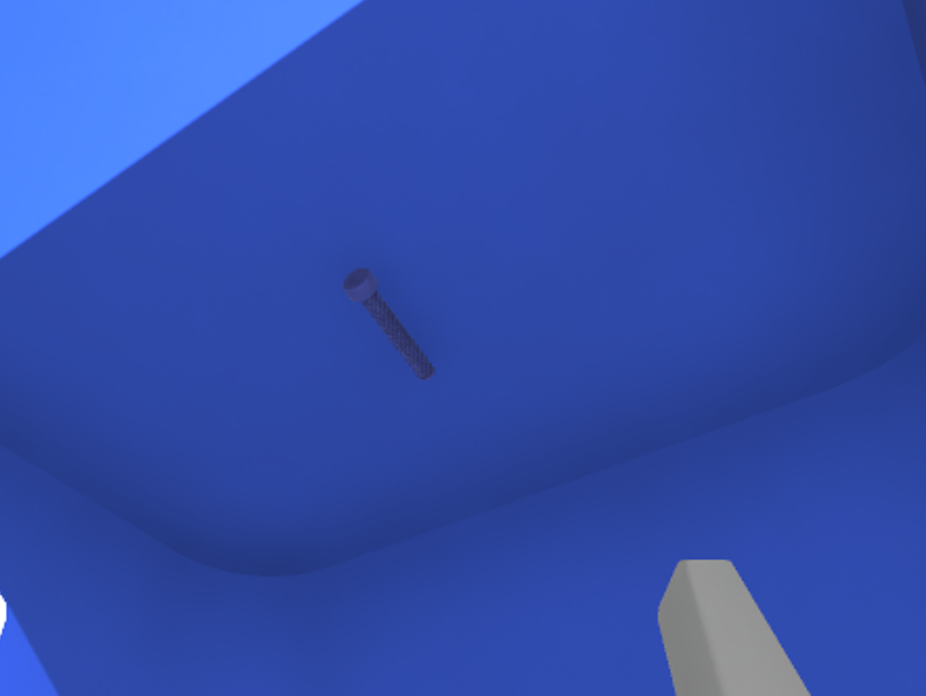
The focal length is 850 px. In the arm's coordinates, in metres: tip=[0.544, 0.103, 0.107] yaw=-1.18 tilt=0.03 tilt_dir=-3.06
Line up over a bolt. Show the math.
Bolt: at (386, 319)
Spot straight below the gripper: (347, 296)
Error right in the picture ≈ 0.008 m
Error up in the picture ≈ -0.002 m
Picture right, in the arm's axes = (cos(yaw), sin(yaw)) = (cos(-1.18), sin(-1.18)) = (0.381, -0.925)
Picture up, in the arm's axes = (-sin(yaw), cos(yaw)) = (0.925, 0.381)
Move = error right × picture right + error up × picture up = 0.008 × (0.381, -0.925) + (-0.002) × (0.925, 0.381) = (0.001, -0.008) m
Target = tip + move = (0.544, 0.103) + (0.001, -0.008) = (0.545, 0.095) m
Distance to move = √(0.001² + (-0.008)²) = 0.008 m
Lined up already (within 0.02 m)? 0.008 < 0.02, so yes
